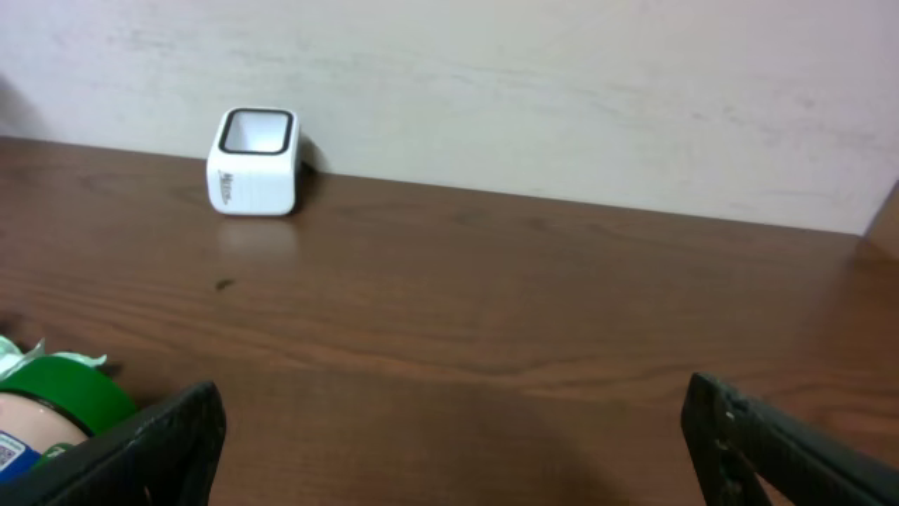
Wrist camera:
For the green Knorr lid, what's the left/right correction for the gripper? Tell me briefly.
Approximately 0.185 m to the left.
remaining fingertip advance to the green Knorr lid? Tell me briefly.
0.095 m or so.
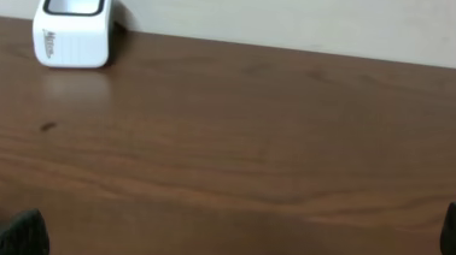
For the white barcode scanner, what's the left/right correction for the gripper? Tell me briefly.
Approximately 0.203 m to the left.
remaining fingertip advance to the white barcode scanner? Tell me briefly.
0.389 m or so.
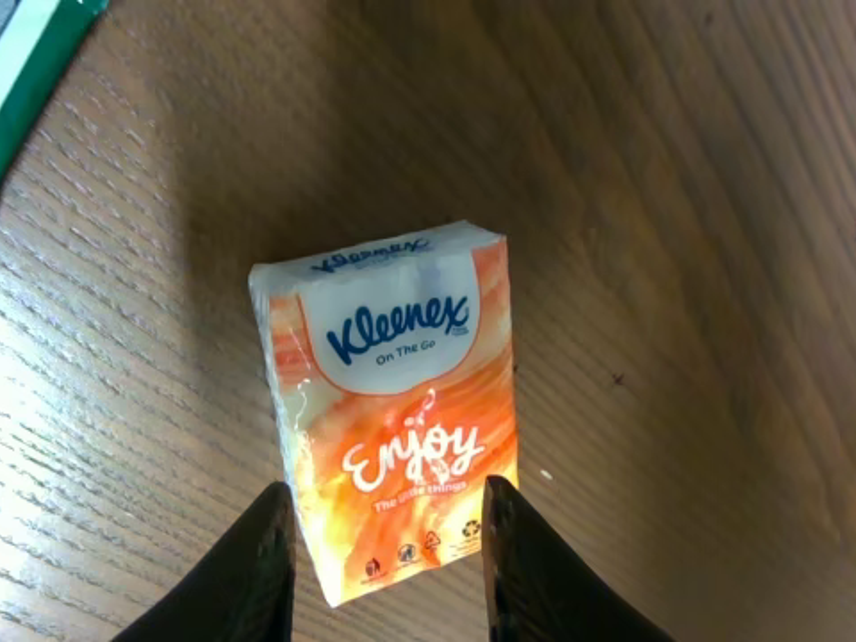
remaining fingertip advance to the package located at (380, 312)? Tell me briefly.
0.011 m or so.
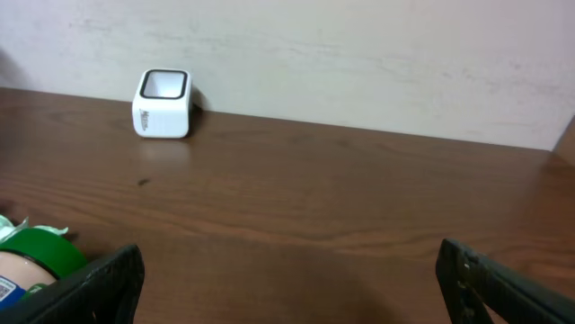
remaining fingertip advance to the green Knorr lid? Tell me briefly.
0.095 m or so.
